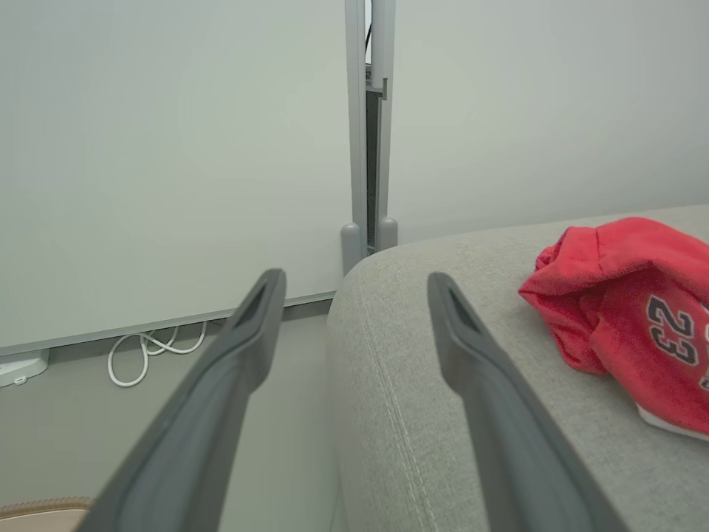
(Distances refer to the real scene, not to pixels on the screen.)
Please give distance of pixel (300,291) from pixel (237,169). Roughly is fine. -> 29 centimeters
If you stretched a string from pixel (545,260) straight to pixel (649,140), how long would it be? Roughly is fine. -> 71 centimeters
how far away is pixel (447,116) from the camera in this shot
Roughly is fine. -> 64 centimeters
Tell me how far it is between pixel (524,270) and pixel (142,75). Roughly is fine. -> 57 centimeters
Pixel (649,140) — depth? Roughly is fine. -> 75 centimeters
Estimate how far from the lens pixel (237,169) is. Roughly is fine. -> 61 centimeters
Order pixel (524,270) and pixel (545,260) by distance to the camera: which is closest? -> pixel (545,260)
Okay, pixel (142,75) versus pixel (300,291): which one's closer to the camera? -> pixel (142,75)
